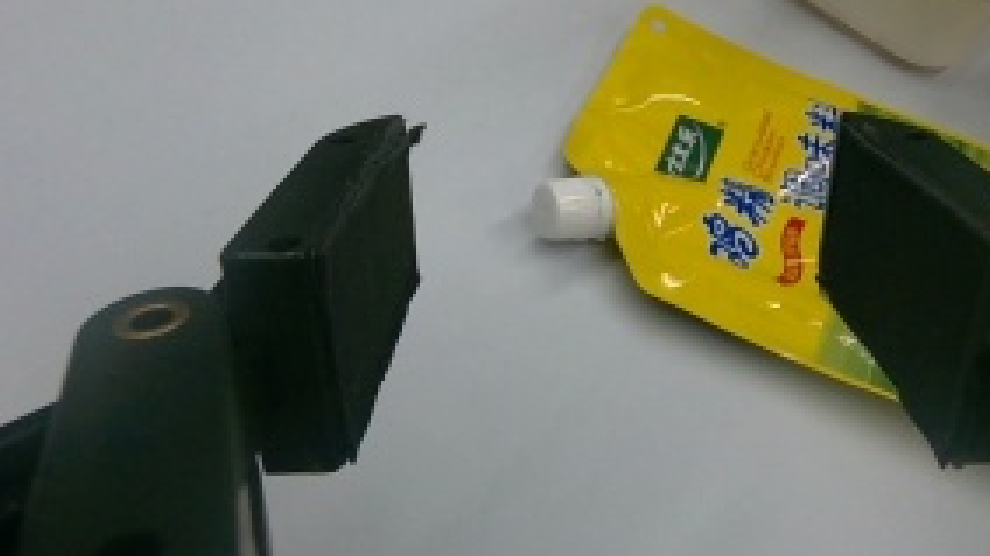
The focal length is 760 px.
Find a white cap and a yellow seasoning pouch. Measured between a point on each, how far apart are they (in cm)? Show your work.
White cap: at (571, 201), depth ≈ 24.4 cm
Yellow seasoning pouch: at (704, 127), depth ≈ 29.9 cm
Difference across the image ≈ 6.0 cm
Depth difference = 29.9 - 24.4 = 5.5 cm
Distance = sqrt(difference across the image^2 + depth difference^2) = sqrt(6.0^2 + 5.5^2) = 8.1 cm
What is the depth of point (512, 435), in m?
0.21
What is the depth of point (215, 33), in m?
0.30
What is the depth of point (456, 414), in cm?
21.5
